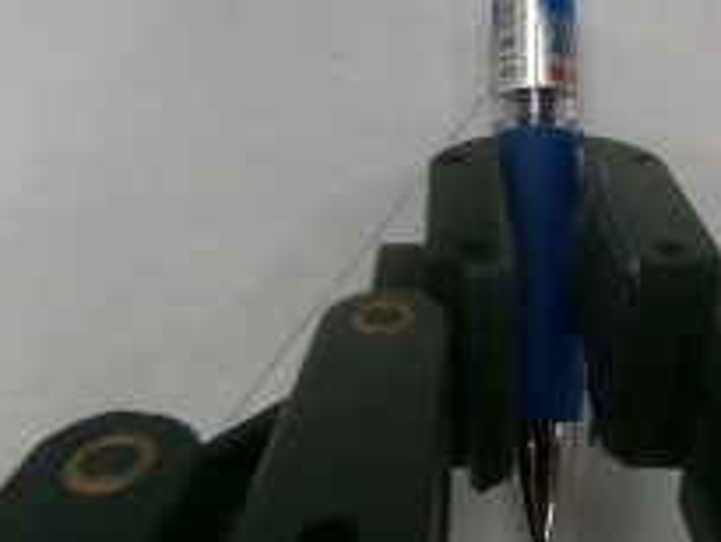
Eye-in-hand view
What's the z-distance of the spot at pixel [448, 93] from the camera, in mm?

113 mm.

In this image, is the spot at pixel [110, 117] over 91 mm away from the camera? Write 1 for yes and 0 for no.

1

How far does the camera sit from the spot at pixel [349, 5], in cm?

11.7 cm.

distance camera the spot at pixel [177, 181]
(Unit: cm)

11.9 cm.

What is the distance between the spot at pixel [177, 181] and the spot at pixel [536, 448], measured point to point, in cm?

6.5 cm.

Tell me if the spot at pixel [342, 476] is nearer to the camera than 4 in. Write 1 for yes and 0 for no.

1

